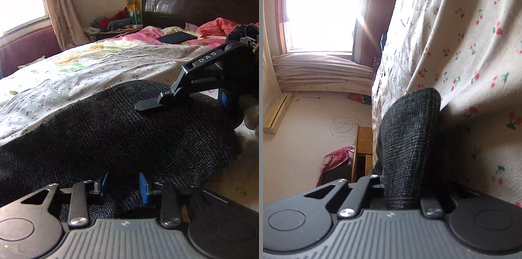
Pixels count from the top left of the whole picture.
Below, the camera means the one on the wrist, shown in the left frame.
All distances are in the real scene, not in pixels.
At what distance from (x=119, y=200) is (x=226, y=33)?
0.865 metres

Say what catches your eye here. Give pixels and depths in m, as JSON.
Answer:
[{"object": "white cherry-print bedsheet", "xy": [43, 91], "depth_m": 0.400}]

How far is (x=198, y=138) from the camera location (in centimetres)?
14.8

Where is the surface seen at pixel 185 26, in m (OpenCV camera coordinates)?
(0.436, -0.803, 0.991)

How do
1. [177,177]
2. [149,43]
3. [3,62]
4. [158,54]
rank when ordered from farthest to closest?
1. [3,62]
2. [149,43]
3. [158,54]
4. [177,177]

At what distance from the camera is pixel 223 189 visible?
143 mm

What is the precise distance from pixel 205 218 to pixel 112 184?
100mm

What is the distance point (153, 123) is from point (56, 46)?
6.649 ft

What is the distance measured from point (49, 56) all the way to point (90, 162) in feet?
6.552

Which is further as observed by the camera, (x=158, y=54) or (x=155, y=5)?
(x=155, y=5)

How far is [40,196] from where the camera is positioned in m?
0.079

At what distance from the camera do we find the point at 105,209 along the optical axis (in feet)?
0.426

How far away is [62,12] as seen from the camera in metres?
1.441

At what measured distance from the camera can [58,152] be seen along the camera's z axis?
15.9 cm

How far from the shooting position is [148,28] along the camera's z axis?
107.5cm

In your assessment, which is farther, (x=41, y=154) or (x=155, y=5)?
(x=155, y=5)

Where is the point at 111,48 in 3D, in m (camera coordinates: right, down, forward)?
(-0.079, -0.371, 0.662)

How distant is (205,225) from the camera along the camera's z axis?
0.052 metres
